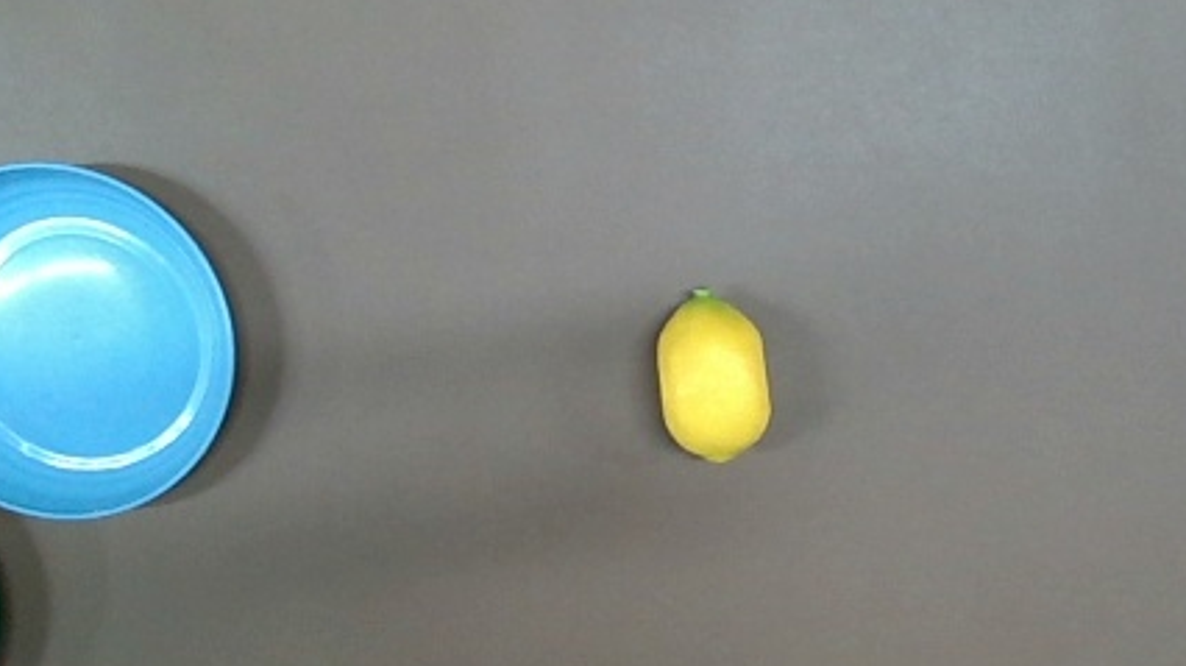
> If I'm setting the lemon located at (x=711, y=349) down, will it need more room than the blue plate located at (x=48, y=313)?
No
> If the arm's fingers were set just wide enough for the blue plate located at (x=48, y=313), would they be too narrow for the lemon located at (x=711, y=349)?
No
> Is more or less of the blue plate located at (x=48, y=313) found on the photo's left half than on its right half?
More
